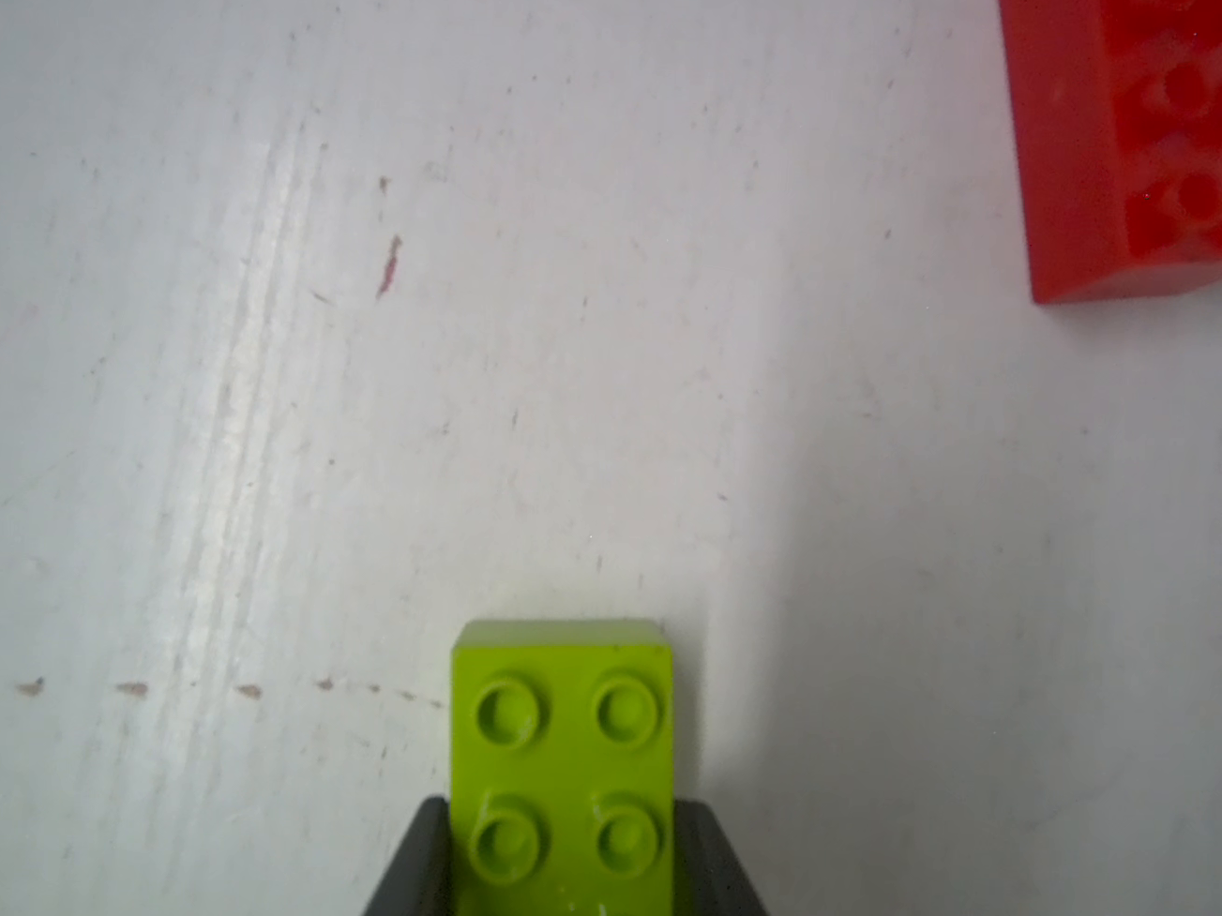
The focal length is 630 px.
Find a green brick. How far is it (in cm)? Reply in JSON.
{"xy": [564, 691], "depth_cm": 8.4}
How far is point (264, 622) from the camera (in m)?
0.108
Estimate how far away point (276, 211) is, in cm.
11.0
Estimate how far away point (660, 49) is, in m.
0.117
